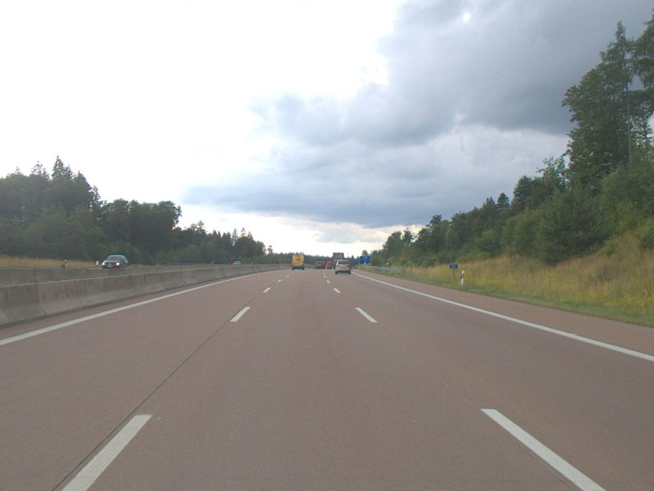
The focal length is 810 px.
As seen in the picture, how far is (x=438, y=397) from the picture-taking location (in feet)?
29.7

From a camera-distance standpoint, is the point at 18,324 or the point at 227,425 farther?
the point at 18,324

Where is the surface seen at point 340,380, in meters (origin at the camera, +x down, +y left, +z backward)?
(1.64, -0.18, -10.32)

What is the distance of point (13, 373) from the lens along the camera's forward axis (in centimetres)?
1046

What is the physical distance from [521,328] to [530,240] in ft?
121

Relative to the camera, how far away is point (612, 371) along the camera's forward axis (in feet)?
37.8

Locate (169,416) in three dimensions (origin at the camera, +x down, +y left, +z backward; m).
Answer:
(1.57, 1.51, -7.75)

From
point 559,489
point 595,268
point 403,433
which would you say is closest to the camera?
point 559,489

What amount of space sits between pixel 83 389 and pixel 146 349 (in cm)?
430

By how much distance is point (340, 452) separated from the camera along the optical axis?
21.2 ft

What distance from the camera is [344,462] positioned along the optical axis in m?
6.11

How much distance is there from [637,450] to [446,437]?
1.55 metres

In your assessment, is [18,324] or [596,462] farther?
[18,324]

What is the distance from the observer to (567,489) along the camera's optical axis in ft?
18.2

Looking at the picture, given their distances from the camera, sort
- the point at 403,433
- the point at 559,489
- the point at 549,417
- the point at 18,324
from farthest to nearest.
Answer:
the point at 18,324 > the point at 549,417 > the point at 403,433 > the point at 559,489

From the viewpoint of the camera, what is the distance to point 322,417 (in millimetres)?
7786

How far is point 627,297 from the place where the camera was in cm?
2971

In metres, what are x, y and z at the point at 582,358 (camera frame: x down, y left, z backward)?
(1.74, -4.12, -13.16)

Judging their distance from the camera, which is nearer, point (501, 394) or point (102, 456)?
point (102, 456)

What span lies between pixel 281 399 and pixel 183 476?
318 cm

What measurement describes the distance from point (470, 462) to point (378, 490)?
109 cm

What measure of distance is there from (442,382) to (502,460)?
3.99m

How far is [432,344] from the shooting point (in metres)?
14.9
